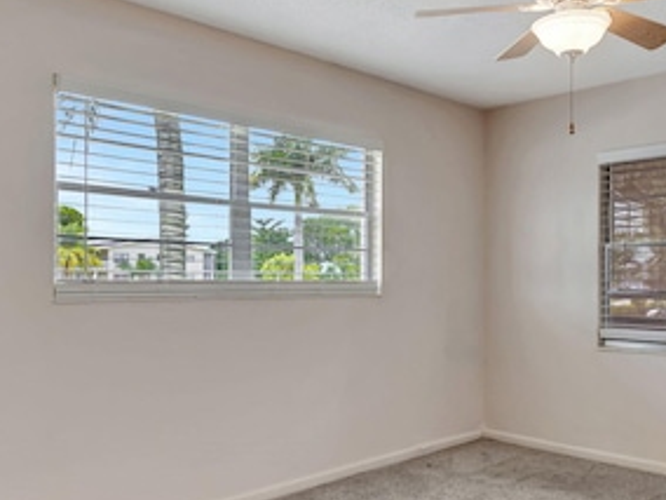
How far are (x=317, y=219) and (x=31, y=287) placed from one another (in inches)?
61.4

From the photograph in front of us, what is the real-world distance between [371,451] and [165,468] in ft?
4.42

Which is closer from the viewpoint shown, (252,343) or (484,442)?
(252,343)

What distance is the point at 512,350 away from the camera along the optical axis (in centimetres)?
486

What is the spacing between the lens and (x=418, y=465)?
433cm

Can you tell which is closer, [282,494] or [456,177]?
[282,494]

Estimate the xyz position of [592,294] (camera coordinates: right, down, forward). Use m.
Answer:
(1.72, 0.29, 4.35)

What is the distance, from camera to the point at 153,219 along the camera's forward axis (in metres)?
3.55

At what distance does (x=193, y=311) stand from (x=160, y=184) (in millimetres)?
634

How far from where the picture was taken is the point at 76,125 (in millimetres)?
3351

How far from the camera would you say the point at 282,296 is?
3964 millimetres

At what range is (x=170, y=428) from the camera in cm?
353

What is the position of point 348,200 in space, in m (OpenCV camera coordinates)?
(0.12, -0.30, 4.32)

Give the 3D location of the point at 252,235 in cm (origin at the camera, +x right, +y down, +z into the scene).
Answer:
(-40, -7, 389)

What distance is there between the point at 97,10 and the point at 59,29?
20cm

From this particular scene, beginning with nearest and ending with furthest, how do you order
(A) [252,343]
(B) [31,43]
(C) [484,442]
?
(B) [31,43] < (A) [252,343] < (C) [484,442]

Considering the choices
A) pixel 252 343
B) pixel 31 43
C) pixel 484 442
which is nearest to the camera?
pixel 31 43

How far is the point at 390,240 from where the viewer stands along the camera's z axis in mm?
4481

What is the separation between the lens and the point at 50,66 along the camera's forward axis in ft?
10.7

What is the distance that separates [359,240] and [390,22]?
141 centimetres

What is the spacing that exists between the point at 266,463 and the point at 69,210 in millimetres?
1627

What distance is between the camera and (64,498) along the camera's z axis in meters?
3.22

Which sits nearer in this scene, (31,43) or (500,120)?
(31,43)
